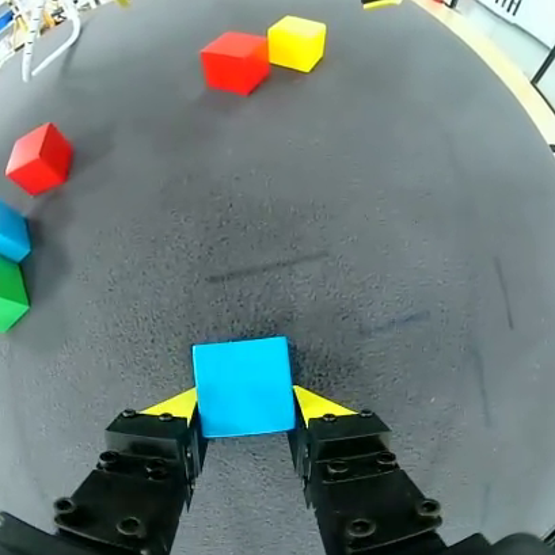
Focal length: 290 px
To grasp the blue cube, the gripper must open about 1.2 in.
